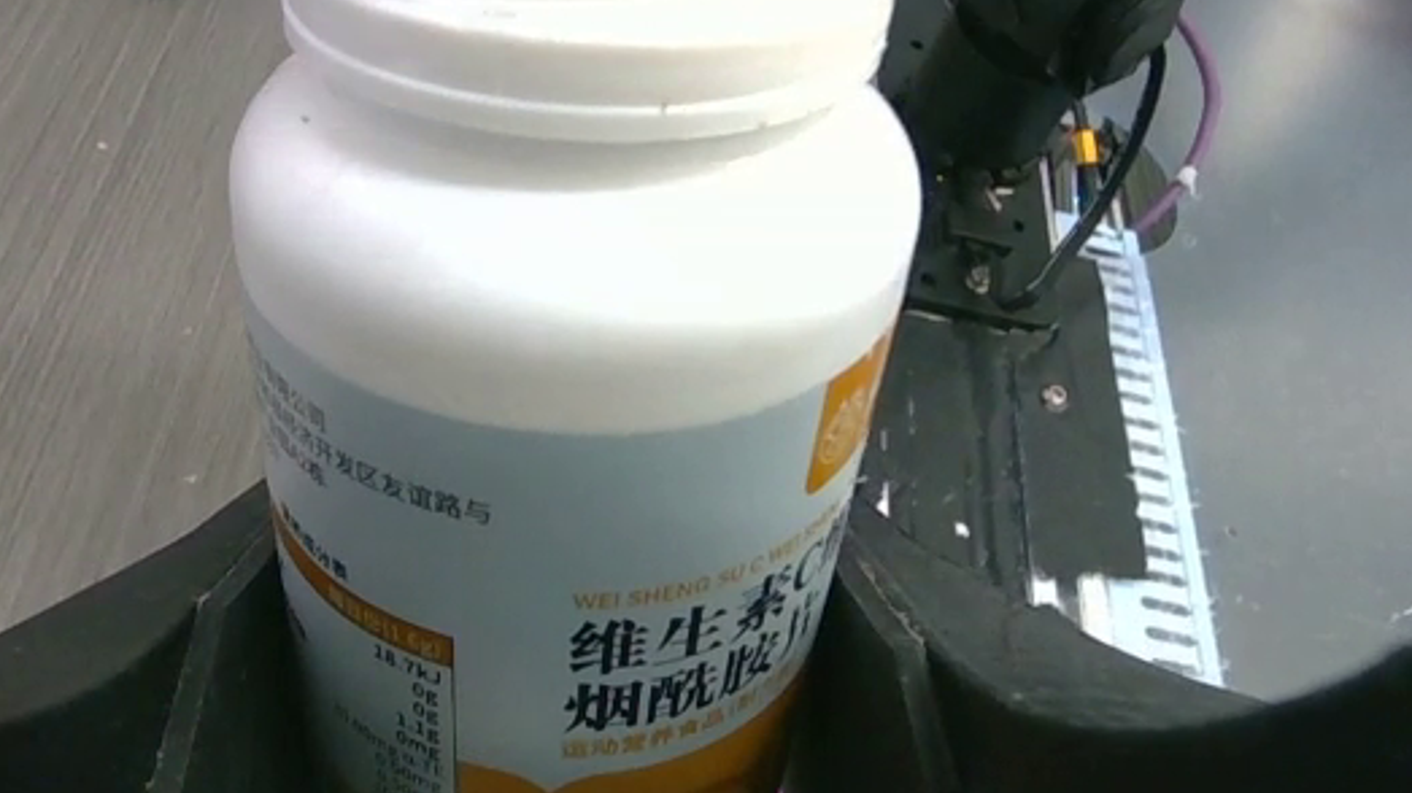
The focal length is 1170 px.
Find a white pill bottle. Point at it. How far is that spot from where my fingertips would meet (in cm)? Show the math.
Where the fingertips would meet: pixel (544, 470), depth ≈ 14.9 cm
White pill bottle: pixel (573, 182), depth ≈ 6.8 cm
Forward = object depth - fingertip depth = 6.8 - 14.9 = -8.1 cm
Right of the fingertips ≈ 0.3 cm
Down from the fingertips ≈ -2.7 cm
Total distance = sqrt(forward^2 + right^2 + down^2) = sqrt((-8.1)^2 + 0.3^2 + (-2.7)^2) = 8.5 cm
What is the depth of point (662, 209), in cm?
6.8
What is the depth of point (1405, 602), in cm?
42.2
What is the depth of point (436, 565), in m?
0.078
